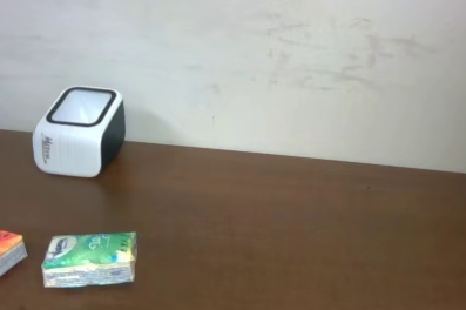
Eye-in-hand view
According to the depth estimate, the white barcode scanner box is 48.8 centimeters from the camera.
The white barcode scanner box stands 8.7 centimeters high.
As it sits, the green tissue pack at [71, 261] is 3.2 centimeters tall.
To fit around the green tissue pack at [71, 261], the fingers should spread 4.5 centimeters.
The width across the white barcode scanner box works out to 12.1 centimeters.
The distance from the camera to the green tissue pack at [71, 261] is 32.1 centimeters.
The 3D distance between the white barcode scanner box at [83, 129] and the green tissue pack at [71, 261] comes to 22.9 centimeters.
